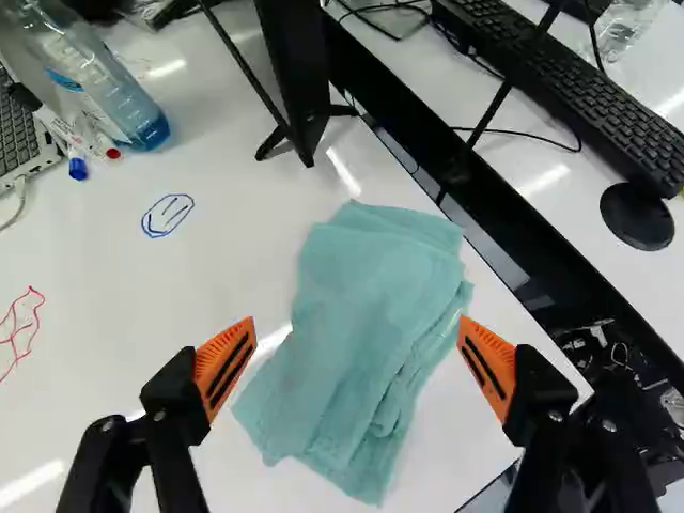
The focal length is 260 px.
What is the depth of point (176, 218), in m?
0.312
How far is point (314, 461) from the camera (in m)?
0.223
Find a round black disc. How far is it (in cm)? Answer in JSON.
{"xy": [637, 216], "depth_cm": 29.3}
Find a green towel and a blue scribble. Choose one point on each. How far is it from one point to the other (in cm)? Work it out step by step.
Green towel: at (383, 296), depth ≈ 24.5 cm
Blue scribble: at (172, 208), depth ≈ 31.6 cm
Difference in the image plane ≈ 27.3 cm
Depth difference = 31.6 − 24.5 = 7.1 cm
Distance = √(difference in the image plane² + depth difference²) = √(27.3² + 7.1²) = 28.2 cm
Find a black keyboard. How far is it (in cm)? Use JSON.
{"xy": [627, 134], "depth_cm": 29.9}
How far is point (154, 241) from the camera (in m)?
0.302
